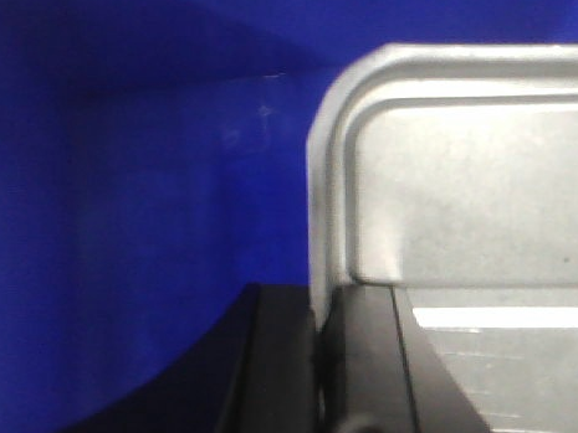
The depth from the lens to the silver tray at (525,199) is 13.1cm.
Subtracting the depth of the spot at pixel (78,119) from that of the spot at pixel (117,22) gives -6.5cm.
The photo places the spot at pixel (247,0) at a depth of 31.7cm.
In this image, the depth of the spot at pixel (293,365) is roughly 9.7cm.
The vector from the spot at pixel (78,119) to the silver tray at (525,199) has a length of 31.5cm.
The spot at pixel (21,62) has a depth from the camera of 29.6cm.
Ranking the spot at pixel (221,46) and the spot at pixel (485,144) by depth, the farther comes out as the spot at pixel (221,46).
